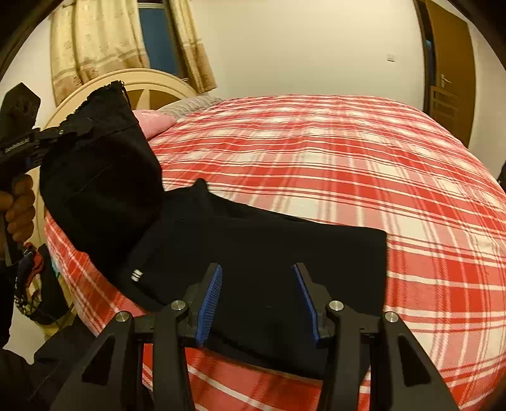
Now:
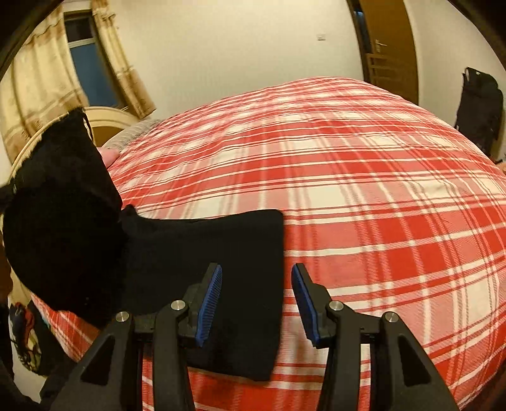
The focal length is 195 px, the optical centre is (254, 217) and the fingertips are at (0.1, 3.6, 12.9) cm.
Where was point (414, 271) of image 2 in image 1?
[463, 307]
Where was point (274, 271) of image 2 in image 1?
[378, 287]
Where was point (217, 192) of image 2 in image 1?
[311, 194]
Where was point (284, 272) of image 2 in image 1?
[384, 289]
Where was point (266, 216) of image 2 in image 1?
[375, 235]
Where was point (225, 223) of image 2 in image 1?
[328, 230]
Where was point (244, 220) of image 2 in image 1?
[352, 233]
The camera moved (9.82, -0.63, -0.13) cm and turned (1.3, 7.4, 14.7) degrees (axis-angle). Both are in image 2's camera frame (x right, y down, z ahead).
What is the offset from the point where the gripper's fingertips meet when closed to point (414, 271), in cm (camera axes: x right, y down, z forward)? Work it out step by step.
In image 1: (463, 307)
Lens distortion: too large to triangulate
Depth ≈ 13.4 cm
Right of the camera ≈ 15.2 cm
Down from the camera ≈ 5.1 cm
Offset = (right, down, depth) - fingertips = (15.2, 5.1, 13.4) - (0.1, 3.6, 12.9) = (15.1, 1.5, 0.5) cm
If I closed now, would that point be between the fingertips? no
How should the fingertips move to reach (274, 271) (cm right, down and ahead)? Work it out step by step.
In image 1: (378, 287)
Lens distortion: too large to triangulate
Depth ≈ 17.3 cm
Right of the camera = (x - centre x) * depth / focal length = (274 - 254) * 17.3 / 195 = 1.8 cm
Down from the camera = (y - centre y) * depth / focal length = (271 - 217) * 17.3 / 195 = 4.8 cm
Offset = (right, down, depth) - fingertips = (1.8, 4.8, 17.3) - (0.1, 3.6, 12.9) = (1.7, 1.2, 4.4) cm
If I closed now, would that point be between the fingertips? no
